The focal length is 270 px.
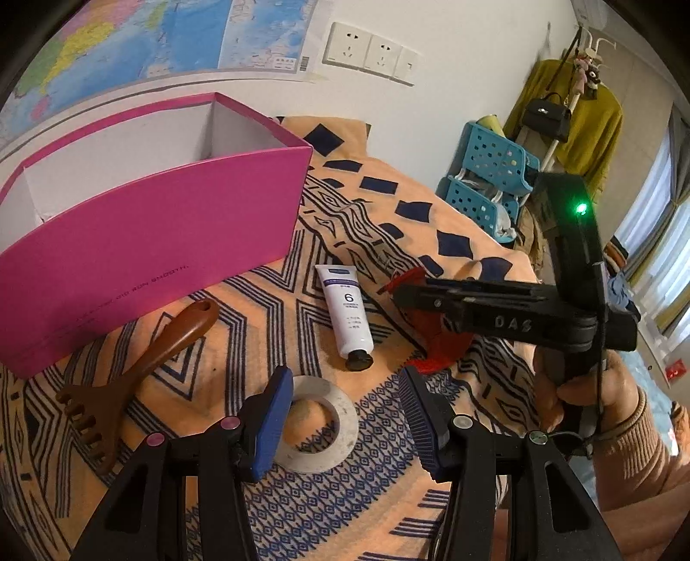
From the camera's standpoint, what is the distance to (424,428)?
7.6 centimetres

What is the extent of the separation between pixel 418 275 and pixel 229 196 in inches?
5.90

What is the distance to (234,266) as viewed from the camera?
199 mm

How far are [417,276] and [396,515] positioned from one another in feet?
0.56

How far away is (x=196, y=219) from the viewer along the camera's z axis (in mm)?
142

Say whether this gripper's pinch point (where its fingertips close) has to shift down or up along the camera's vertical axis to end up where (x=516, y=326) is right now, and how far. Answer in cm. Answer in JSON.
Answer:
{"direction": "up", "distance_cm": 2.2}

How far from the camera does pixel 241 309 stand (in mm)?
189

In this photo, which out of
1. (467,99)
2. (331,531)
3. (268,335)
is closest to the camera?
(331,531)

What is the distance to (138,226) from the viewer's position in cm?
11.3

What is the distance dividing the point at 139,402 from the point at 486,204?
92.9 cm

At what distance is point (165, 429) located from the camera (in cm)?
11.9

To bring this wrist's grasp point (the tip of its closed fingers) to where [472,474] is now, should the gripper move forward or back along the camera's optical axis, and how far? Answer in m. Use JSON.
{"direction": "back", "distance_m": 0.080}

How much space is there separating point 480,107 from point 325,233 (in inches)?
32.22

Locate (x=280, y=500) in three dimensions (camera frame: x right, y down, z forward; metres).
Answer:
(-0.036, 0.109, 0.113)

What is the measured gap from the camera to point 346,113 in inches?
16.75

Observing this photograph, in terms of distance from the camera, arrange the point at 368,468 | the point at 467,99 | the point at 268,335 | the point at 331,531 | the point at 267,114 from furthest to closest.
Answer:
the point at 467,99 → the point at 267,114 → the point at 268,335 → the point at 368,468 → the point at 331,531

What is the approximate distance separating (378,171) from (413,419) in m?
0.44

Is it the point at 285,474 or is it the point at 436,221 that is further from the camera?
the point at 436,221

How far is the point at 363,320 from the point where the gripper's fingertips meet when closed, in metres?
0.06

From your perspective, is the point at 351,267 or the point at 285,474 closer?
the point at 285,474

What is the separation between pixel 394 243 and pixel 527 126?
3.555ft

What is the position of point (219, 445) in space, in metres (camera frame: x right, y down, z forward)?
(-0.038, 0.043, 0.065)

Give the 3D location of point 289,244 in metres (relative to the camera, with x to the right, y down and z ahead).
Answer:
(-0.050, -0.051, 0.226)

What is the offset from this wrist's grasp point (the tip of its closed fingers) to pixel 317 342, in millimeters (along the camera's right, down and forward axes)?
(-20, -6, 57)

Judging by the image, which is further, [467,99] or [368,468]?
[467,99]

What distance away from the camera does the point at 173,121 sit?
0.748 ft

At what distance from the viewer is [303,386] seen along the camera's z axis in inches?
6.08
